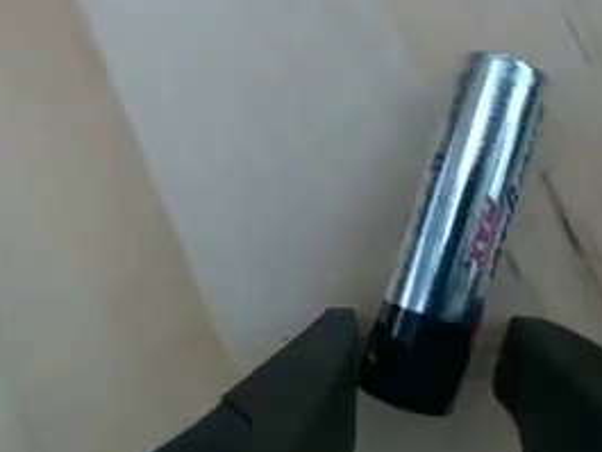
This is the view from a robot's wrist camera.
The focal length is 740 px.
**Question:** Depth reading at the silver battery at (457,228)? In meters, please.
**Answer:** 0.094

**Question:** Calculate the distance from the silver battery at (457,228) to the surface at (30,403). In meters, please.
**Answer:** 0.065

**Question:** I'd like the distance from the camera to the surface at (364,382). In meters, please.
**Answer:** 0.097

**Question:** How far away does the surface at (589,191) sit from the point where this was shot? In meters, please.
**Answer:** 0.098

